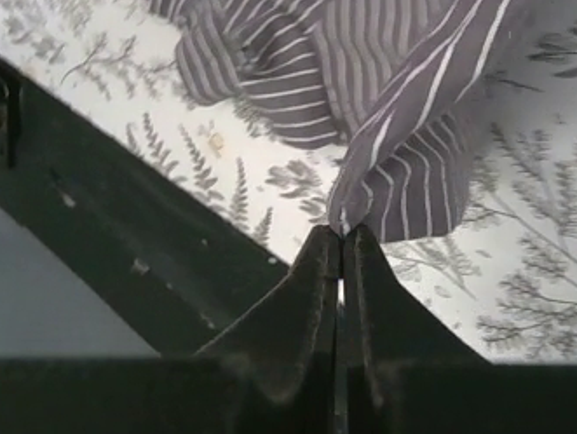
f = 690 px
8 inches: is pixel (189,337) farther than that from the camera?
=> Yep.
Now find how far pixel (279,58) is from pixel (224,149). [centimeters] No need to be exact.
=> Best guess: 7 centimeters.
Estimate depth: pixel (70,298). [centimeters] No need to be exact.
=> It's about 50 centimeters away.
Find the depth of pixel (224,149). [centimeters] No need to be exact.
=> 33 centimeters, roughly.
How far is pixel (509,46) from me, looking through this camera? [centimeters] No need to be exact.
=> Around 22 centimeters.
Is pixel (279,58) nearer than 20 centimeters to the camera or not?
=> Nope.
